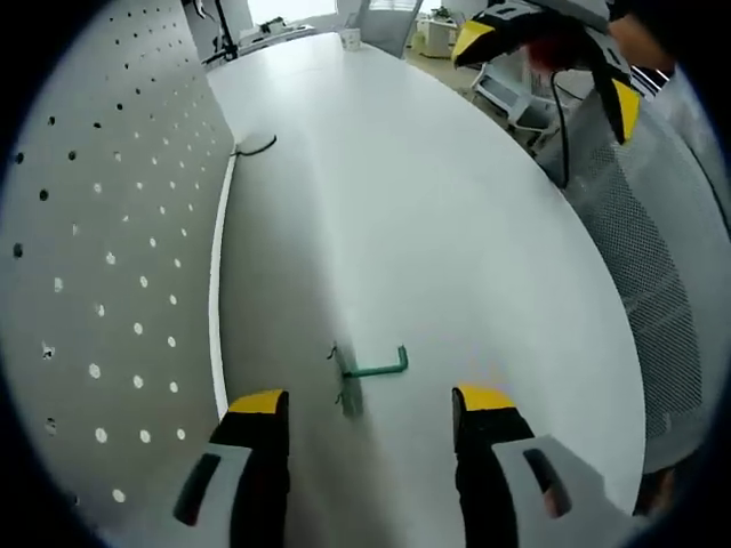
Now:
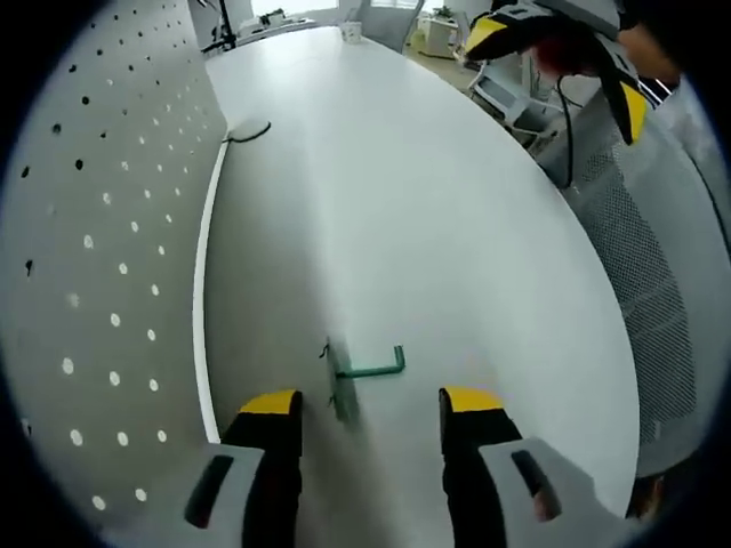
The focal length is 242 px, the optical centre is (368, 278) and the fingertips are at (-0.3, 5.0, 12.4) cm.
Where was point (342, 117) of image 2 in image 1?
[344, 125]
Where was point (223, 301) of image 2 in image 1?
[237, 310]
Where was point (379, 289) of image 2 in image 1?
[383, 293]
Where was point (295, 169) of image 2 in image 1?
[300, 179]
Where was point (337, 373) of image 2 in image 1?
[344, 372]
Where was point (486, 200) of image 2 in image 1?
[485, 203]
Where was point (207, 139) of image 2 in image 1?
[216, 153]
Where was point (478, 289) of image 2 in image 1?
[480, 291]
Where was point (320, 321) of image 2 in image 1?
[327, 325]
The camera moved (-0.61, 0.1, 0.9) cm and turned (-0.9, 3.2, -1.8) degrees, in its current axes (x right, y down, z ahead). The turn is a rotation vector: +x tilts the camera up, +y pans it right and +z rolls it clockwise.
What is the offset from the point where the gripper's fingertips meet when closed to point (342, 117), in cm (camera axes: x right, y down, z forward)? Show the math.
In image 1: (344, 125)
Lens distortion: too large to triangulate
Depth ~ 23.5 cm
Right of the camera ~ -3.1 cm
Down from the camera ~ -18.8 cm
Offset = (right, down, depth) - fingertips = (-3.1, -18.8, 23.5) - (-0.3, 5.0, 12.4) = (-2.8, -23.8, 11.1) cm
If I closed now, would that point be between the fingertips? no
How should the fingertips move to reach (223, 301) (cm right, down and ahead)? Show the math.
In image 1: (237, 310)
Lens distortion: too large to triangulate
Depth ~ 14.4 cm
Right of the camera ~ -10.0 cm
Down from the camera ~ 1.6 cm
Offset = (right, down, depth) - fingertips = (-10.0, 1.6, 14.4) - (-0.3, 5.0, 12.4) = (-9.7, -3.4, 2.0) cm
If I closed now, would that point be between the fingertips? no
